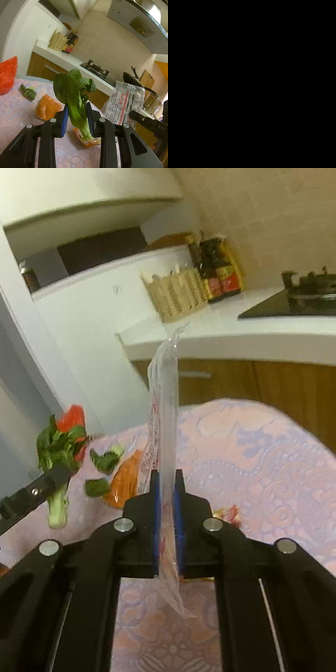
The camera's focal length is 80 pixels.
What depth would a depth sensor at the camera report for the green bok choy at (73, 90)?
10.7 cm
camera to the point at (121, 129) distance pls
6.5 cm
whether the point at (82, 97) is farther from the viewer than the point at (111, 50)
no
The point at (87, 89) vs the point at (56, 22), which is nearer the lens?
the point at (87, 89)
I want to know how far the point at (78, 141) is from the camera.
18.4 cm
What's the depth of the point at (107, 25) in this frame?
81.8 cm
